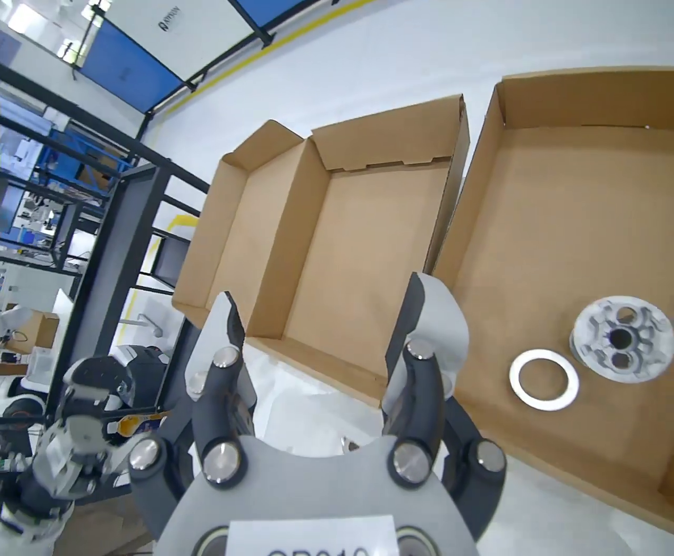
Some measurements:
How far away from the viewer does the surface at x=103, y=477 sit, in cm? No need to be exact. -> I'd estimate 22 centimetres.
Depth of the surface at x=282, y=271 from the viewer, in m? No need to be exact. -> Close to 0.39 metres.
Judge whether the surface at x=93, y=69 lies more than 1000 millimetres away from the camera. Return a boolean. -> true
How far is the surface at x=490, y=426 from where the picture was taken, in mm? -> 209 millimetres, roughly.
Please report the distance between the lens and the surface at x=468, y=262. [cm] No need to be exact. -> About 28 centimetres from the camera.
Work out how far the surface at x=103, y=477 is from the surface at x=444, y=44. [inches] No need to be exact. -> About 58 inches, straight-line.
